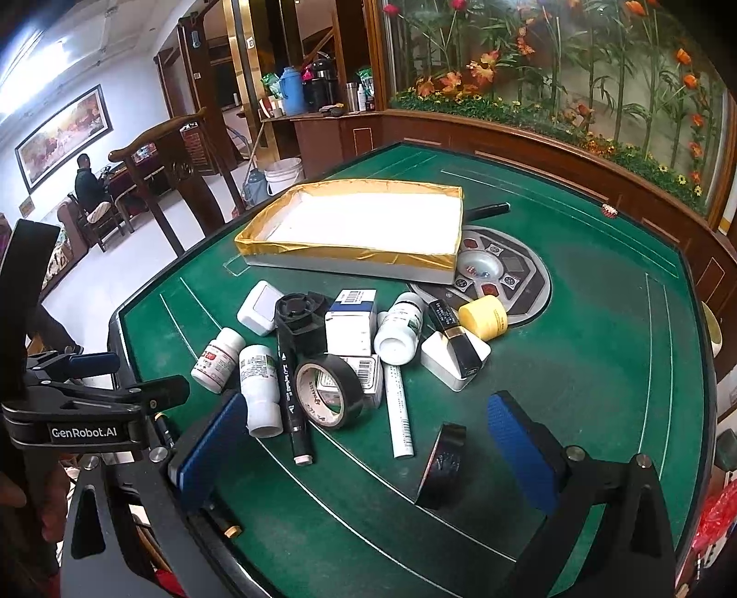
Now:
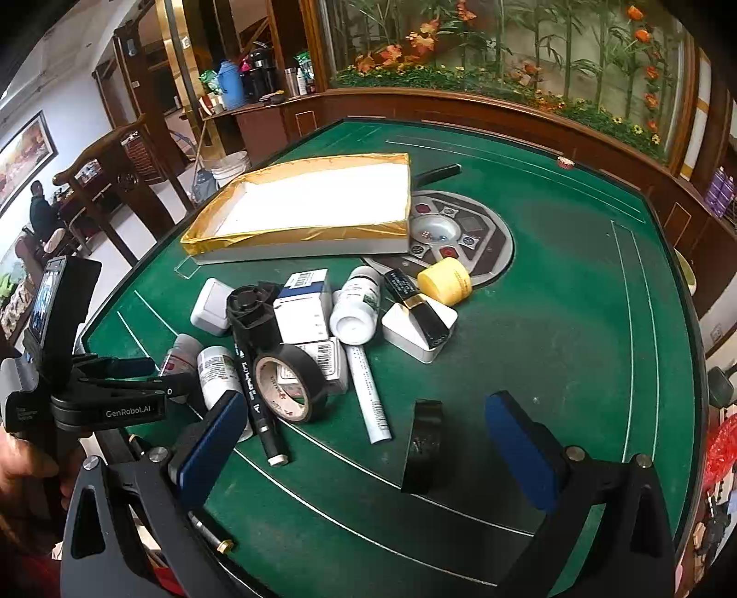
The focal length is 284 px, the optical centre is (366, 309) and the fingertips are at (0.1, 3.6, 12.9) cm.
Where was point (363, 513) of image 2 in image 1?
[372, 520]
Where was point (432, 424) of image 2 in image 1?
[455, 446]
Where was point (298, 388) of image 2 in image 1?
[336, 396]
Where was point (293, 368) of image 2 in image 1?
[335, 377]
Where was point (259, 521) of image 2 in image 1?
[270, 513]
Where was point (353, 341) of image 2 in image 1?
[392, 361]
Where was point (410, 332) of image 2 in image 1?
[445, 360]
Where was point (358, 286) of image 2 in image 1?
[404, 311]
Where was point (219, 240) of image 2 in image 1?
[273, 245]
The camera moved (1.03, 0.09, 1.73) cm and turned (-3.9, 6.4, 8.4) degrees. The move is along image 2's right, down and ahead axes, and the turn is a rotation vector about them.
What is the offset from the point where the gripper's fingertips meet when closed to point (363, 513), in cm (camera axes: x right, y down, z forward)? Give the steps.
Same point in image 1: (372, 520)
Lens distortion: too large to triangulate
Estimated depth ≈ 15.9 cm
Right of the camera ≈ -0.3 cm
Down from the camera ≈ 14.1 cm
From the fingertips = (right, down, depth) − fingertips = (-0.3, 14.1, 15.9) − (0.1, 3.6, 12.9) = (-0.4, 10.5, 3.0) cm
Would the fingertips close on that exact spot? no
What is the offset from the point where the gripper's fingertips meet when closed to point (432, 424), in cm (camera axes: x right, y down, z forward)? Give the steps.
Same point in image 1: (455, 446)
Lens distortion: too large to triangulate
Estimated depth ≈ 14.0 cm
Right of the camera ≈ 3.5 cm
Down from the camera ≈ 6.2 cm
From the fingertips = (right, down, depth) − fingertips = (3.5, 6.2, 14.0) − (0.1, 3.6, 12.9) = (3.4, 2.6, 1.1) cm
Would the fingertips close on that exact spot? no
